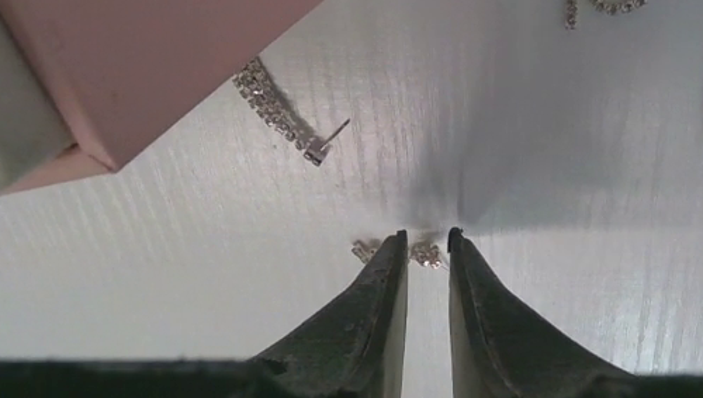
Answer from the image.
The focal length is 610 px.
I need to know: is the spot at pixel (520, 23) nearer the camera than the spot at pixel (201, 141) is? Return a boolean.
True
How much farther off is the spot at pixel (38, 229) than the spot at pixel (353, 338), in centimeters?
11.1
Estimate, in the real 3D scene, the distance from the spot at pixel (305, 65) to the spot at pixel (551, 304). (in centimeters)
8.9
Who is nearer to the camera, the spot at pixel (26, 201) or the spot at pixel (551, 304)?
spot at pixel (551, 304)
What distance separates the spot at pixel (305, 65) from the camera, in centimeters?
14.2
